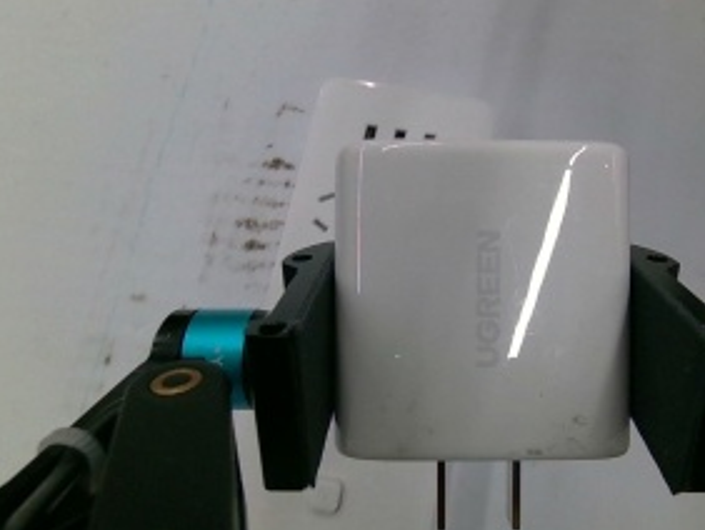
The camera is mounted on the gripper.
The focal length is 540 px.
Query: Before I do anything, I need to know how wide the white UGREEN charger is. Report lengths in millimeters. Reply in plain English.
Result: A grasp on the white UGREEN charger requires a jaw opening of about 51 millimeters.
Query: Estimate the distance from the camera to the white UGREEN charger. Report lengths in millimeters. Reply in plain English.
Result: The image puts the white UGREEN charger at a depth of 95 millimeters.
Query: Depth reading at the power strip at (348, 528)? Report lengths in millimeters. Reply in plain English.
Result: The power strip at (348, 528) sits 206 millimeters from the camera.
